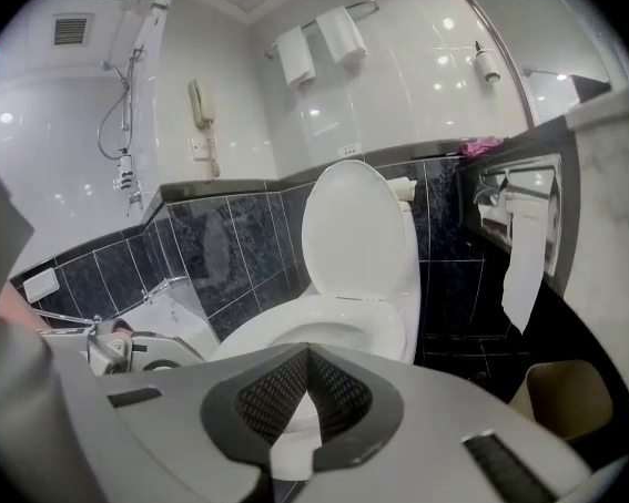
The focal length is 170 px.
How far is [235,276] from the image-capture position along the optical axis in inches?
24.56

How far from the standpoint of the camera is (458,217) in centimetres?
52.6

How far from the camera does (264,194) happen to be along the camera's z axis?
77.2cm

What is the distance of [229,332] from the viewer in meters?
0.572

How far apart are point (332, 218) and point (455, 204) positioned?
476mm

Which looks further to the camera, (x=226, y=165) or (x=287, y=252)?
(x=287, y=252)

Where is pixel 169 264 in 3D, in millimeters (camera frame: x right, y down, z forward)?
(-595, 47, 557)

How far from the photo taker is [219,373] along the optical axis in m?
0.057

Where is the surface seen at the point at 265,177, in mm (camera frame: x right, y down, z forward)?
(-238, -366, 777)

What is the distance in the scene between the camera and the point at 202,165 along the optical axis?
49.9 centimetres

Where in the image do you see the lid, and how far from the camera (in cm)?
(359, 229), 51.0 cm

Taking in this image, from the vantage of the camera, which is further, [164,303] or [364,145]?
[164,303]

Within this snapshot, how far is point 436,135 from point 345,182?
1.325 ft

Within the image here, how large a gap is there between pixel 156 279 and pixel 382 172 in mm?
1429

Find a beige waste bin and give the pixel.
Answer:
(564, 397)

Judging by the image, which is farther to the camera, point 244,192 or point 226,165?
point 244,192

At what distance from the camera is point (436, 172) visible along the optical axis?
1.702 ft

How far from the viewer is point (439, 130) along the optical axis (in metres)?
0.459

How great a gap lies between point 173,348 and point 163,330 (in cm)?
71.5
